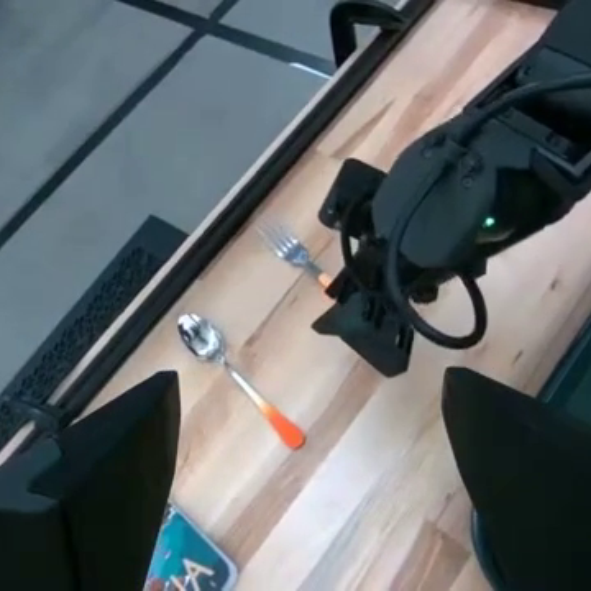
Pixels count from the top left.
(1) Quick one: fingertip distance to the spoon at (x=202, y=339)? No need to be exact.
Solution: roughly 17 in
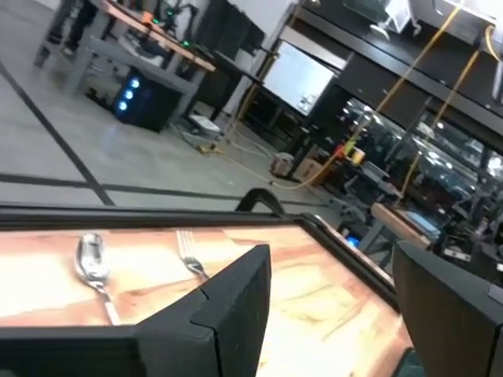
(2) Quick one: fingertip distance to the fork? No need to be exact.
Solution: roughly 17 in
